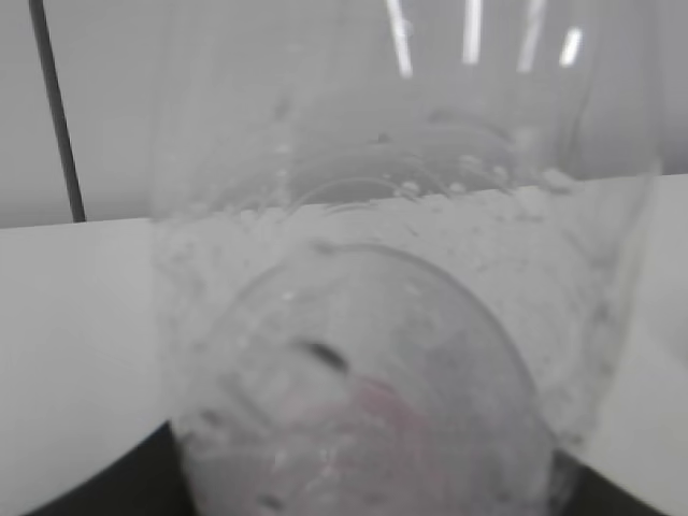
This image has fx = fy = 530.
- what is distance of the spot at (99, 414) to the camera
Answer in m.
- 0.193 m
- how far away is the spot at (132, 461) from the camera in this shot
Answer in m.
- 0.076 m
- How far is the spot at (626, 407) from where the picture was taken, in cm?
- 23.8 cm
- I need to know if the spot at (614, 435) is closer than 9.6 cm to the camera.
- nope
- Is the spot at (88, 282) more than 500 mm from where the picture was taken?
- nope
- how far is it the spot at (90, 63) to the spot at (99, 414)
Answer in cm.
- 19.2 cm
